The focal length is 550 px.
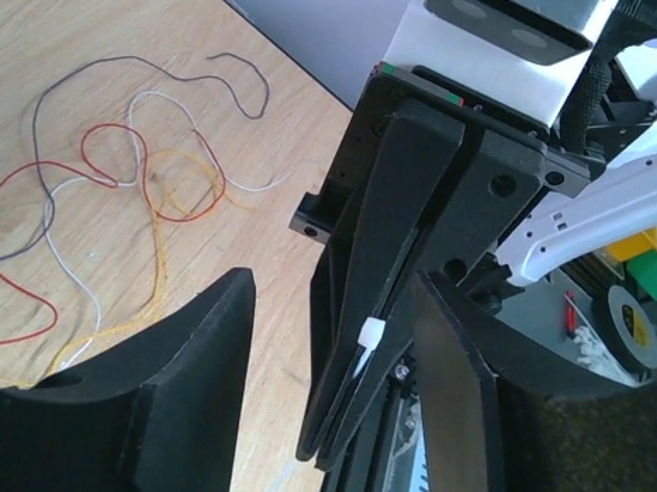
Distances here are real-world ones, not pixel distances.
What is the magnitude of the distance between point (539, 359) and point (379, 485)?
483 mm

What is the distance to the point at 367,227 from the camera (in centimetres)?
18.1

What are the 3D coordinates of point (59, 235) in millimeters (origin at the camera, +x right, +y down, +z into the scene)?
(-216, -9, 440)

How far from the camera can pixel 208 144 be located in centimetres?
57.9

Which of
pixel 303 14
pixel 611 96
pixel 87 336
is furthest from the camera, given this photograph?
pixel 303 14

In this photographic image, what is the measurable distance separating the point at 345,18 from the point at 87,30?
34.0 centimetres

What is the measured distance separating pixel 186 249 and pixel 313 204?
29.4 cm

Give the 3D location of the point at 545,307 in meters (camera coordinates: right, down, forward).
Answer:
(0.334, 0.094, 0.850)

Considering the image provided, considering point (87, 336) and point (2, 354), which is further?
point (87, 336)

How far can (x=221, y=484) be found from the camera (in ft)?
0.361

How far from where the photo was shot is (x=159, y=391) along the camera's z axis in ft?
0.232

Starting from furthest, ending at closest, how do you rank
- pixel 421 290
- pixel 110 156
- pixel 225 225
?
pixel 225 225, pixel 110 156, pixel 421 290

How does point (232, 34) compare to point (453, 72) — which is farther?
point (232, 34)

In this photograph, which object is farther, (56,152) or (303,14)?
(303,14)

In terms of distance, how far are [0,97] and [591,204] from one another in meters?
0.519

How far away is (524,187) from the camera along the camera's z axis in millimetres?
167

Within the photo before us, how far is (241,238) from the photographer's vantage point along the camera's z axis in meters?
0.551

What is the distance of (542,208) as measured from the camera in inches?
20.07

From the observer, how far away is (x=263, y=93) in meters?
0.670

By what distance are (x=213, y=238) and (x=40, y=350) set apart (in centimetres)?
18.5

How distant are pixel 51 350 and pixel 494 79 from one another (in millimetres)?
363

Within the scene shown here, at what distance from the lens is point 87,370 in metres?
0.080

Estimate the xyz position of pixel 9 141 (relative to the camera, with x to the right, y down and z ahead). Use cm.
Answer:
(-26.3, -8.6, 44.6)
